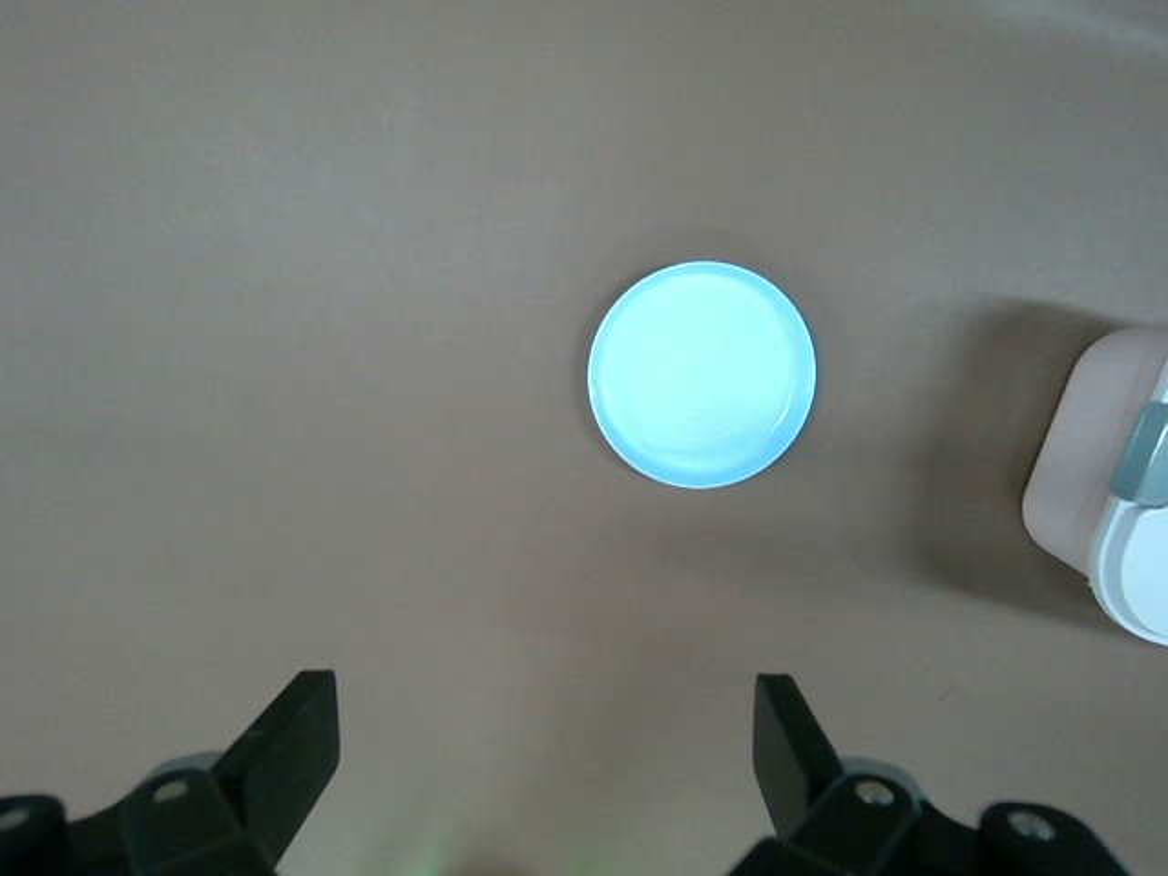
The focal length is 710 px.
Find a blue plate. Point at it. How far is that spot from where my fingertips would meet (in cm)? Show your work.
Where the fingertips would meet: pixel (545, 713), depth ≈ 16.4 cm
Blue plate: pixel (703, 354), depth ≈ 58.8 cm
Forward = object depth - fingertip depth = 58.8 - 16.4 = 42.4 cm
Right of the fingertips ≈ 10.5 cm
Down from the fingertips ≈ -13.8 cm
Total distance = sqrt(forward^2 + right^2 + down^2) = sqrt(42.4^2 + 10.5^2 + (-13.8)^2) = 45.8 cm
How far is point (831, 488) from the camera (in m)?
0.610
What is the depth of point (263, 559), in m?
0.634
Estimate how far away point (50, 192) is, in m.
0.583
